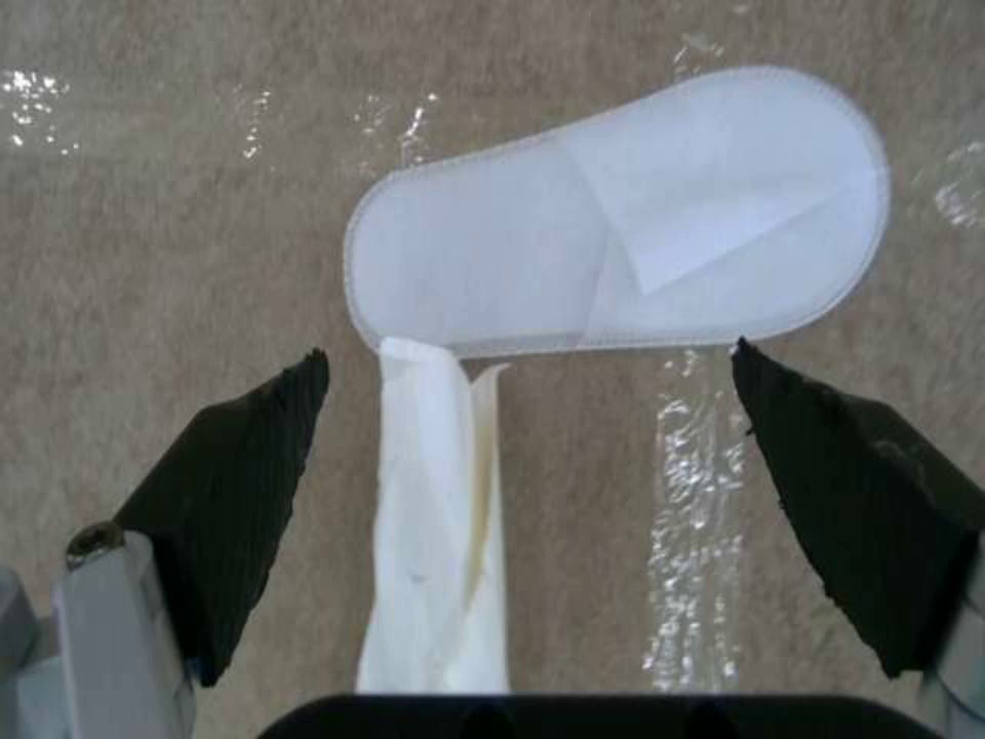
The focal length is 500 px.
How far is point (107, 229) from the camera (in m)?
0.31
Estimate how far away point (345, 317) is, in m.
0.28
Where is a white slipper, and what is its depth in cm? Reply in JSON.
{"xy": [617, 215], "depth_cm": 26.3}
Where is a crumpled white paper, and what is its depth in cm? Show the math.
Pixel: (436, 535)
Opposite edges: (376, 515), (502, 523)
Span in pixels = √((502 - 376)² + (523 - 515)²) = 126 px
True span ≈ 5.5 cm
Depth = focal length × true span / span in pixels = 500 × 5.5 / 126 = 21.8 cm
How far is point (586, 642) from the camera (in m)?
0.24
